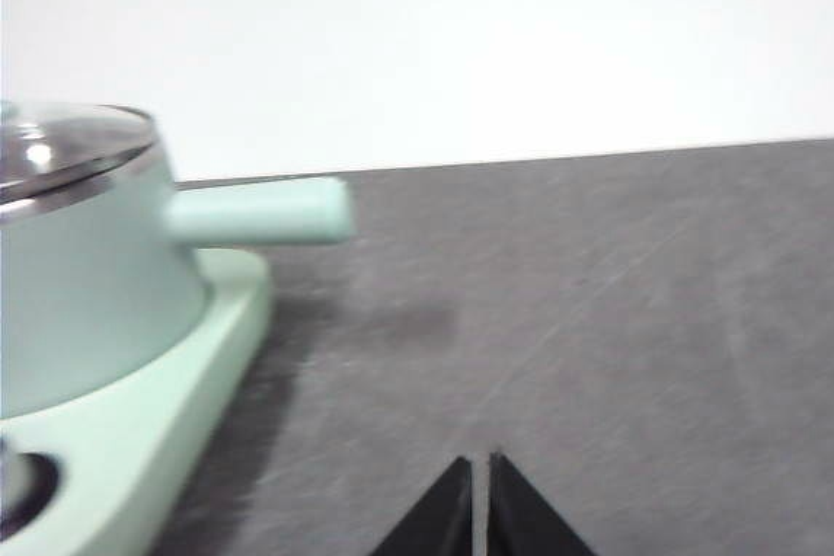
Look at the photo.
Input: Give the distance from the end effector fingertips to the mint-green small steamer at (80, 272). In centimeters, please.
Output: 22.3
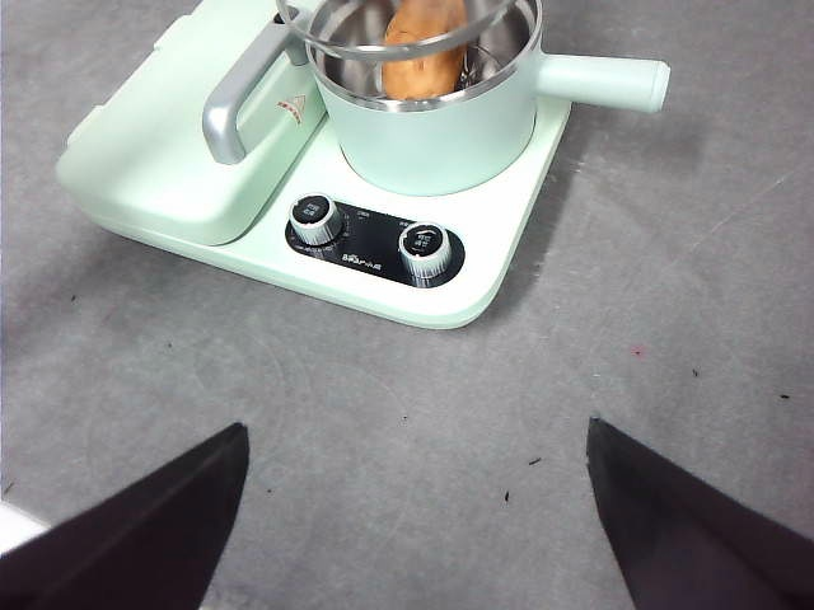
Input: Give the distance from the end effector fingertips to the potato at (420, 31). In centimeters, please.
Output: 33.3
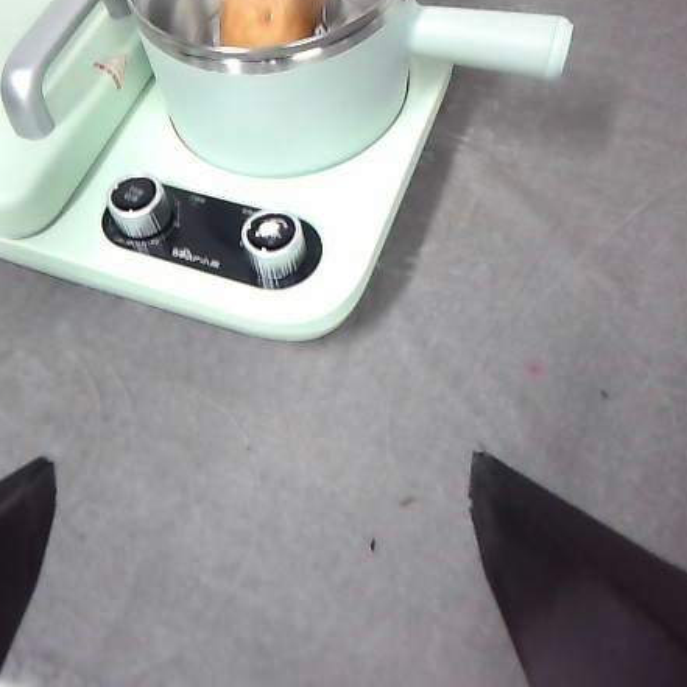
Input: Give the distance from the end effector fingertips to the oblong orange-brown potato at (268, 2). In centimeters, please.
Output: 32.3
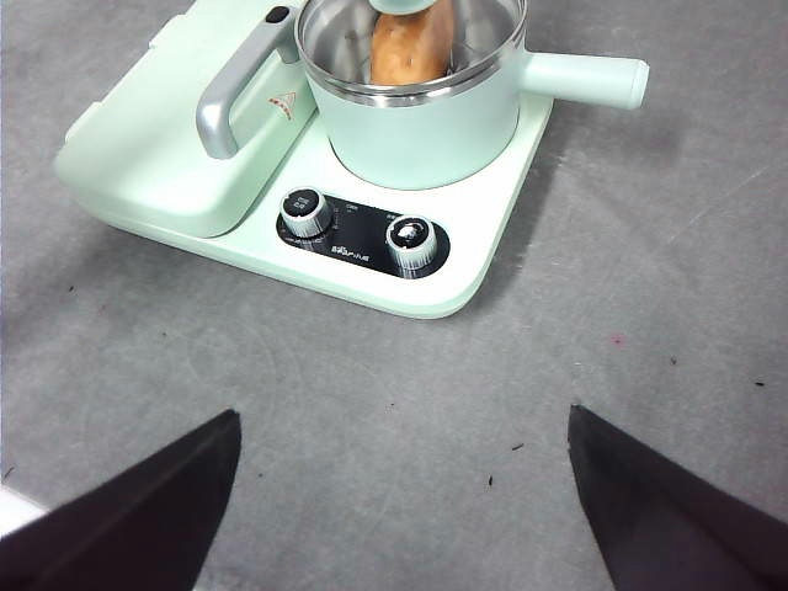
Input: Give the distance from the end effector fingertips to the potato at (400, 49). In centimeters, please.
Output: 32.3
